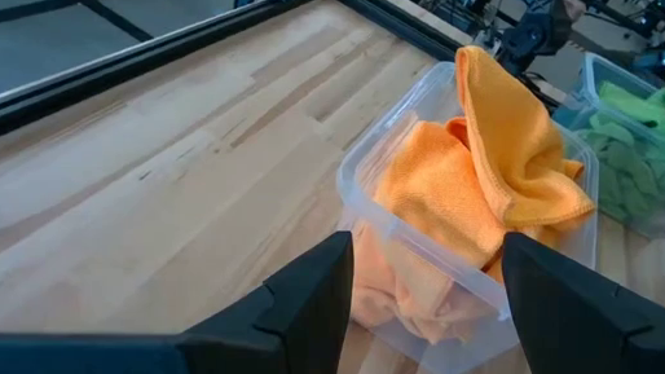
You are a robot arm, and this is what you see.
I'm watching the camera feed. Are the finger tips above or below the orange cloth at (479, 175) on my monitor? below
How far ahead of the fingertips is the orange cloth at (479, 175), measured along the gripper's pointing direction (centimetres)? 16.5
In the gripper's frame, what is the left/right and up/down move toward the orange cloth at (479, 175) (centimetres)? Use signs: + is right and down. [4.5, 3.6]
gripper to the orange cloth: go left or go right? right
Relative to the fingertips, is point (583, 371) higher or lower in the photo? lower
